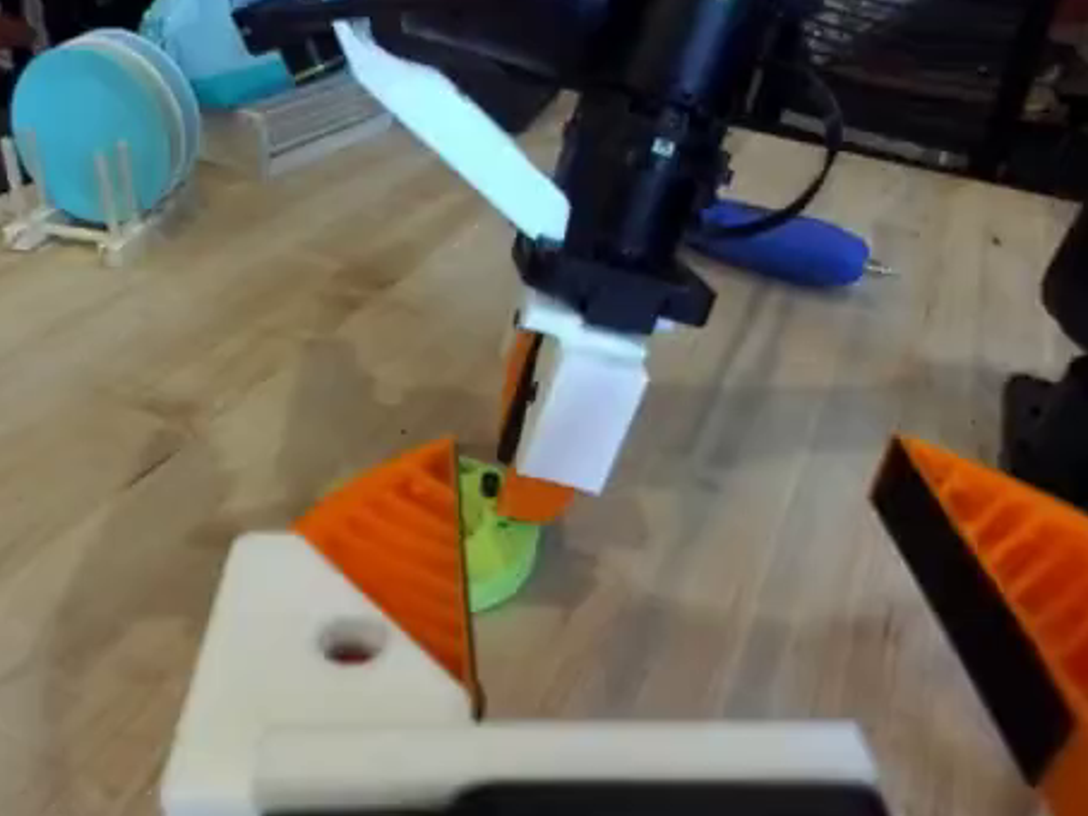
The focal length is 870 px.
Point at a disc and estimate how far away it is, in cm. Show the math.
Position in the image: (493, 550)
Edges: (497, 464), (506, 600)
Size in the image = sqrt((506 - 497)^2 + (600 - 464)^2) = 136 px
Real size: about 6.1 cm
Distance from the camera = focal length * real size / size in the image = 870 * 6.1 / 136 = 39.0 cm
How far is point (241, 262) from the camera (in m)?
0.604
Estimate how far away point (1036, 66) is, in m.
1.472
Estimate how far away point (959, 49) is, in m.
1.557
